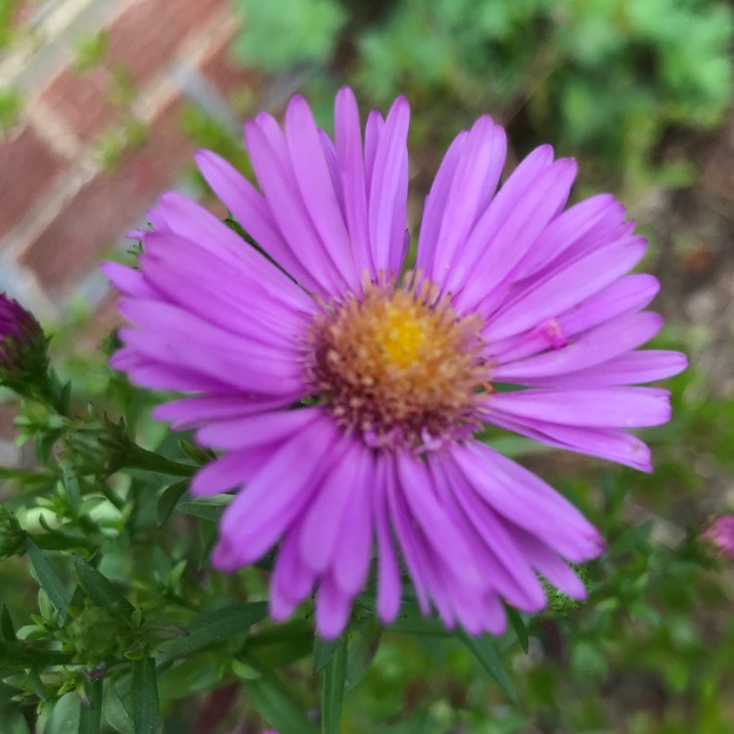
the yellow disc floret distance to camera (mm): 88
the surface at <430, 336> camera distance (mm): 90
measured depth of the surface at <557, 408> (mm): 83
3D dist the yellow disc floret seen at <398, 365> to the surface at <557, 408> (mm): 12
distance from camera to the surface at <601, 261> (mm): 82
